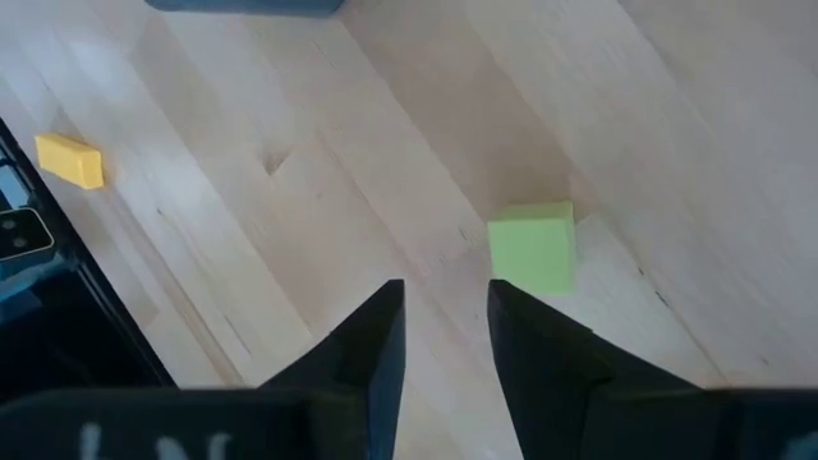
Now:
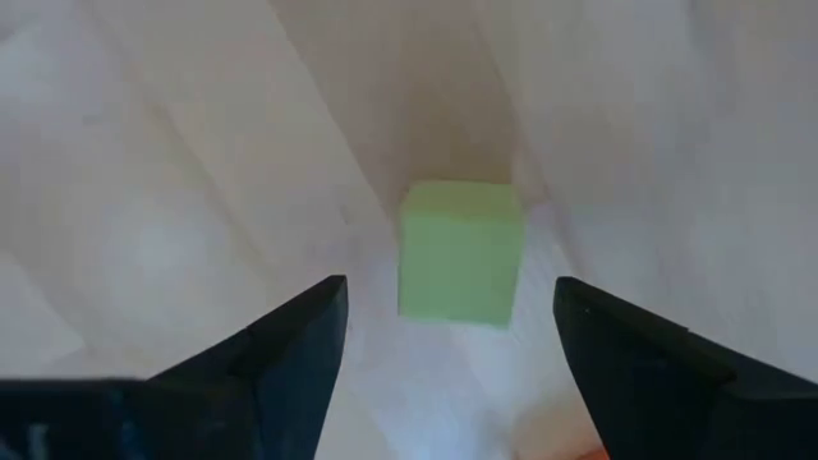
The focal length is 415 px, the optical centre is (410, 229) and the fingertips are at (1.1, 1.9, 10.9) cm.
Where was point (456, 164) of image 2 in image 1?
[531, 192]
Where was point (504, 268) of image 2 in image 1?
[564, 254]
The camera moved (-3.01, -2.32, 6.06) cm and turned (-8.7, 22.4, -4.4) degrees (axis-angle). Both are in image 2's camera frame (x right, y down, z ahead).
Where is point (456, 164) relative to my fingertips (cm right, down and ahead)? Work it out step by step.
Same point in image 1: (531, 192)
Lens distortion: small
Corrected for the turn = (531, 192) rotated by (8.7, -22.4, 4.4) degrees = (371, 132)
Parallax in x = 371 - 456 = -85 px
Pixels from centre = 371 - 410 = -39 px
Depth = (focal length * move right - pixels from centre * move ahead) / parallax = (415 * (-3.01) - (-39) * 6.06) / (-85) = (-1249.15 - (-236.34)) / (-85) = -1012.81 / (-85) = 11.9 cm
Right of the camera = (x - centre x) * depth / focal length = (456 - 410) * 11.9 / 415 = 1.3 cm
Down from the camera = (y - centre y) * depth / focal length = (164 - 229) * 11.9 / 415 = -1.9 cm
Offset = (right, down, depth) - fingertips = (1.3, -1.9, 11.9) - (1.1, 1.9, 10.9) = (0.2, -3.8, 1.0) cm
Is that point where the fingertips would close? no
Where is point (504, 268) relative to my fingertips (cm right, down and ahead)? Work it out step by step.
Same point in image 1: (564, 254)
Lens distortion: small
Corrected for the turn = (564, 254) rotated by (8.7, -22.4, 4.4) degrees = (395, 196)
Parallax in x = 395 - 504 = -109 px
Pixels from centre = 395 - 410 = -15 px
Depth = (focal length * move right - pixels from centre * move ahead) / parallax = (415 * (-3.01) - (-15) * 6.06) / (-109) = (-1249.15 - (-90.9)) / (-109) = -1158.25 / (-109) = 10.6 cm
Right of the camera = (x - centre x) * depth / focal length = (504 - 410) * 10.6 / 415 = 2.4 cm
Down from the camera = (y - centre y) * depth / focal length = (268 - 229) * 10.6 / 415 = 1.0 cm
Offset = (right, down, depth) - fingertips = (2.4, 1.0, 10.6) - (1.1, 1.9, 10.9) = (1.3, -0.9, -0.3) cm
Is that point where the fingertips would close? yes
